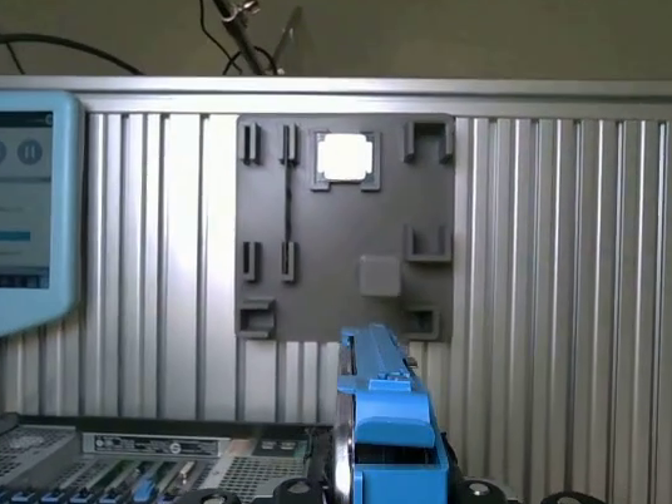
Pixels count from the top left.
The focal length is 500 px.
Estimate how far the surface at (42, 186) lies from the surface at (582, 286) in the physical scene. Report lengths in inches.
In the real scene, the surface at (582, 286) and the surface at (42, 186) are separated by 20.2 inches, point to point.
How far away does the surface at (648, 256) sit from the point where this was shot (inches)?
The estimated depth of the surface at (648, 256) from the camera is 18.3 inches.
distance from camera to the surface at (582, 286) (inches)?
From the lens, the surface at (582, 286) is about 18.5 inches away.
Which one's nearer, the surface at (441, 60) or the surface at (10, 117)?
Between the surface at (441, 60) and the surface at (10, 117), the lens is nearest to the surface at (10, 117).
